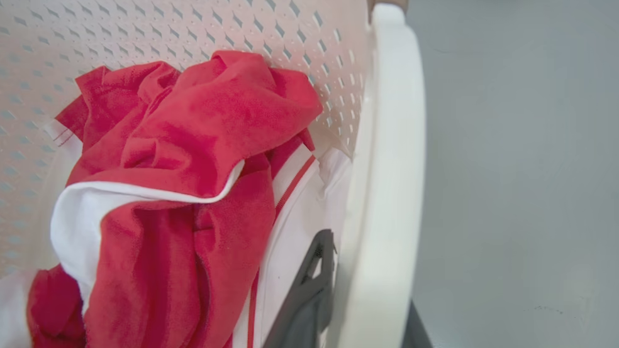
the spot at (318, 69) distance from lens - 168 mm
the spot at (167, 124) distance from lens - 148 mm
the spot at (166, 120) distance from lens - 148 mm
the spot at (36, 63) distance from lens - 221 mm
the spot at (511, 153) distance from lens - 209 mm
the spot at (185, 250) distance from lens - 155 mm
